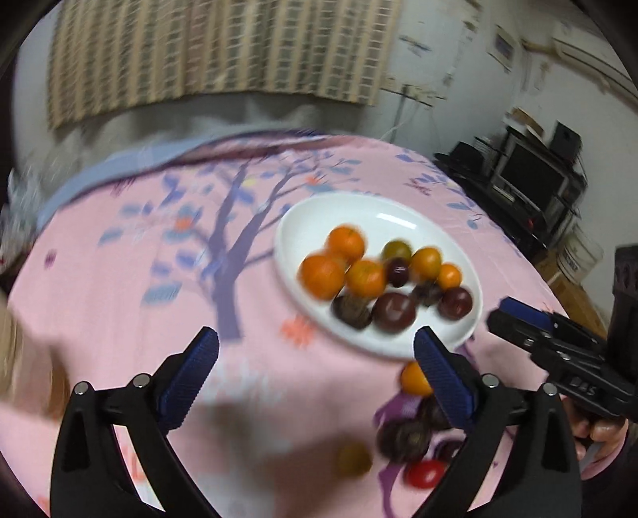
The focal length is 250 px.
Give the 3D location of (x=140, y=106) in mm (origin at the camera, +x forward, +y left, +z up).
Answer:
(640, 697, 625)

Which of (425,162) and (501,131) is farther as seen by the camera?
(501,131)

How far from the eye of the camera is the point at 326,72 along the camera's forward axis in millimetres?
685

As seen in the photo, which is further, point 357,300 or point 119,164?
point 119,164

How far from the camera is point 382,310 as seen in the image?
204 millimetres

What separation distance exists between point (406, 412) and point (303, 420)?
0.09 m

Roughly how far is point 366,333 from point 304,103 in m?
1.00

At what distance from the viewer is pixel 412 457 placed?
0.13 meters

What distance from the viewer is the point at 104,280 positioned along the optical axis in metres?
0.20

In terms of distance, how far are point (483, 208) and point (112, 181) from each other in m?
1.36

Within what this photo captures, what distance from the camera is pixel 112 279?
0.657ft

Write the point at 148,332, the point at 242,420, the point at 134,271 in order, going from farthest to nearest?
the point at 134,271 > the point at 148,332 > the point at 242,420

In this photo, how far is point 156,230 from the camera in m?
0.27

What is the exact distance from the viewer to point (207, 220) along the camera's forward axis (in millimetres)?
298

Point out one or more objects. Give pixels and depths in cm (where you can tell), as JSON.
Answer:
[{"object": "red fruit", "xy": [426, 474]}, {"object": "pink tablecloth", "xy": [120, 287], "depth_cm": 19.8}]

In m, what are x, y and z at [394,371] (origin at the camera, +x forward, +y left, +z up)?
(0.199, -0.071, -0.099)

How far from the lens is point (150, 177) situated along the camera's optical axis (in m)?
0.34

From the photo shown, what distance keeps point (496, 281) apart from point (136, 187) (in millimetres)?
611
